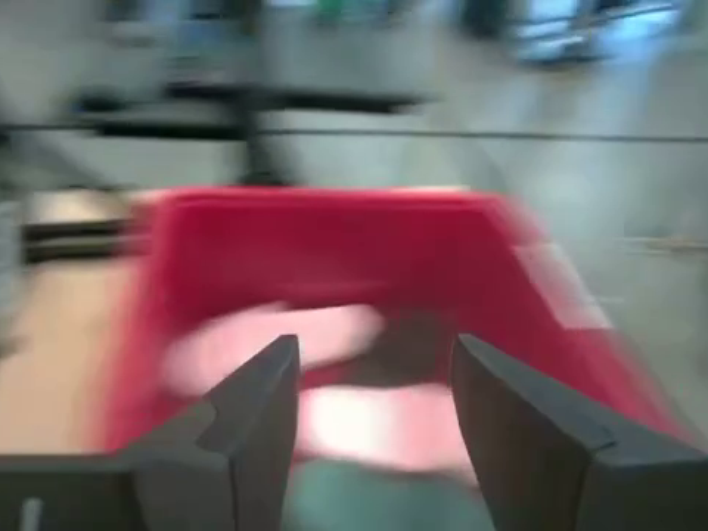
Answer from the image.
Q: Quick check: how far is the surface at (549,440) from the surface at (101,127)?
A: Close to 98.1 cm.
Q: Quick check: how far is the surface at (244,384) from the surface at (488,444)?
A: Close to 4.6 cm.
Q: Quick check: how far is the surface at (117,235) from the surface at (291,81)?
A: Close to 45.3 cm.
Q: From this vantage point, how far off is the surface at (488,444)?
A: 8.8 cm from the camera.
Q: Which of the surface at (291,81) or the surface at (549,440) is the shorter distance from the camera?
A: The surface at (549,440) is closer to the camera.
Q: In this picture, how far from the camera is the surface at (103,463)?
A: 3.4 cm.
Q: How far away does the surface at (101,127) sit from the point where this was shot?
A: 86.7 cm from the camera.
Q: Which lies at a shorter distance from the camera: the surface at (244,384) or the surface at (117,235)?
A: Should be the surface at (244,384).
